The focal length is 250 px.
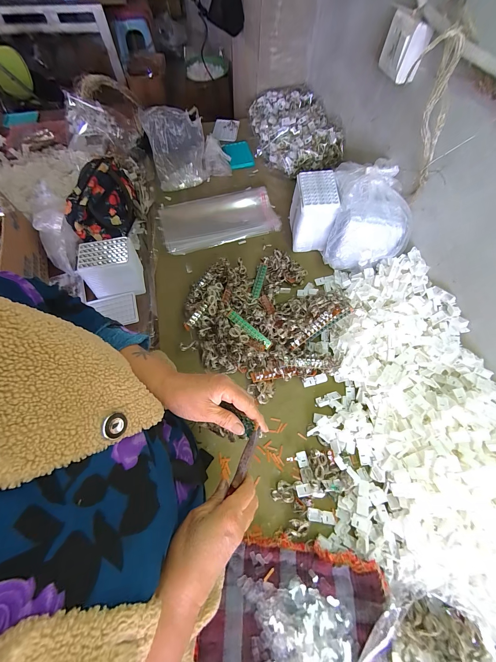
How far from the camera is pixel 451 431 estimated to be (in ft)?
1.53

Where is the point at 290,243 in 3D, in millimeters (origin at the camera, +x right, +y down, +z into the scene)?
(123, -258, 747)

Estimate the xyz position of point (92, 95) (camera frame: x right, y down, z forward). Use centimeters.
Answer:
(-64.2, -97.1, 105.1)

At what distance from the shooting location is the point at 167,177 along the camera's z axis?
82.8 centimetres

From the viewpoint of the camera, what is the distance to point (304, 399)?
55.6cm

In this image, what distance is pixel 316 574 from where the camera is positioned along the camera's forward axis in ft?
1.39

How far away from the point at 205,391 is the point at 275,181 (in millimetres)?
800

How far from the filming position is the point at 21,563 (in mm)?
160

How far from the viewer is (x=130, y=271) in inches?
25.94

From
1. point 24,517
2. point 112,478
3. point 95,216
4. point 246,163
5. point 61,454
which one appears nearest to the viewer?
point 24,517

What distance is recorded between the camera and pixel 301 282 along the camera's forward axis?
682mm

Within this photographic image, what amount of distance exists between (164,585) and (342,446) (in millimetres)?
383

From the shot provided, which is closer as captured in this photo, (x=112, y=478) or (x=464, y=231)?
(x=112, y=478)

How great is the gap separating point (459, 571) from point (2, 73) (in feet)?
9.25

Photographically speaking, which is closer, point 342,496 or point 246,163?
point 342,496

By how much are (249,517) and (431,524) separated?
0.35 metres

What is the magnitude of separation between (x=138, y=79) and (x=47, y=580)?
292.5cm

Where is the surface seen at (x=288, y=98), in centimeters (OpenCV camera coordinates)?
(13.9, -80.1, 87.9)

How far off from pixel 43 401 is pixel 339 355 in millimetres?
535

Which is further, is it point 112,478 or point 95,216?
point 95,216

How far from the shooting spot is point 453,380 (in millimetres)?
525

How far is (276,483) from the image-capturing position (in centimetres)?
49.7

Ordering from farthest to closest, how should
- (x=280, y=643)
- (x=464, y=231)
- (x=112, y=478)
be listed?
(x=464, y=231) > (x=280, y=643) > (x=112, y=478)
